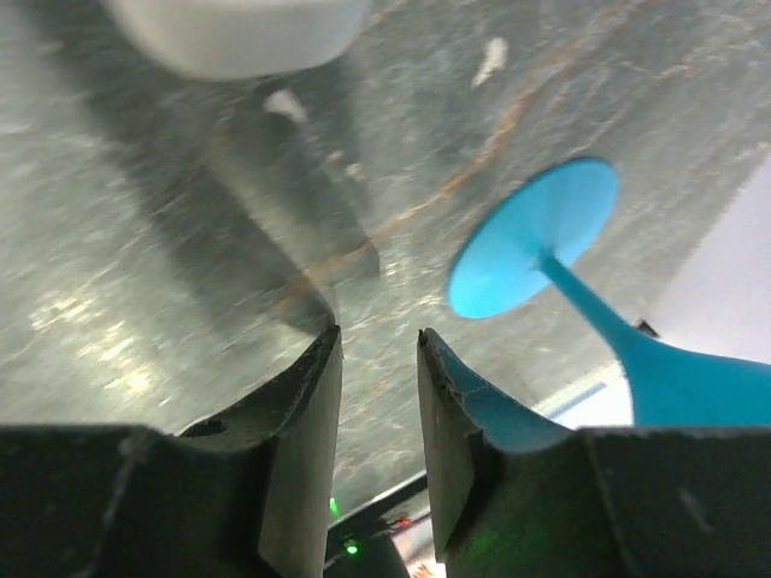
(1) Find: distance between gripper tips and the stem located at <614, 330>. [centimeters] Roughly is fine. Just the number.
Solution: 8
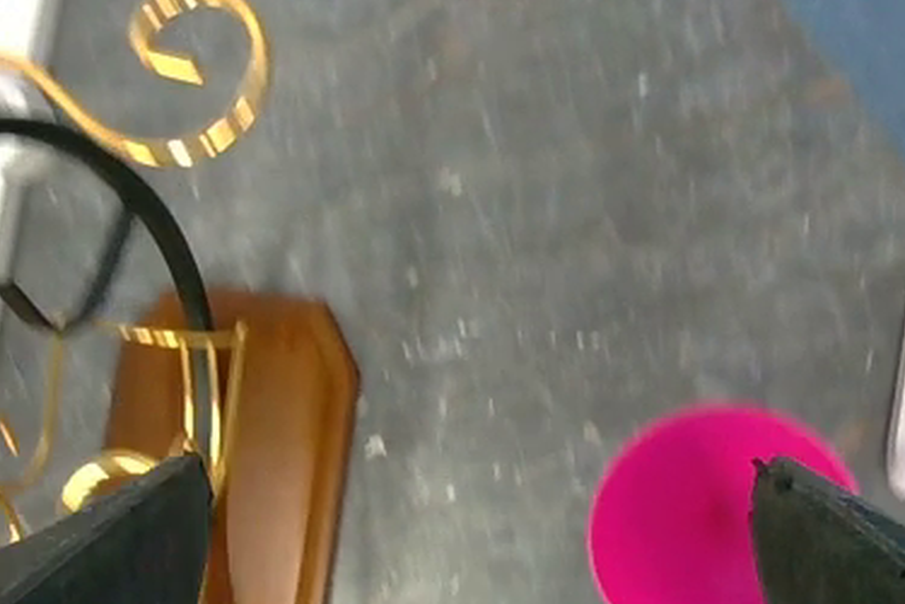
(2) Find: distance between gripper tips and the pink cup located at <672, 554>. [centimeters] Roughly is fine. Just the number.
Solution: 16
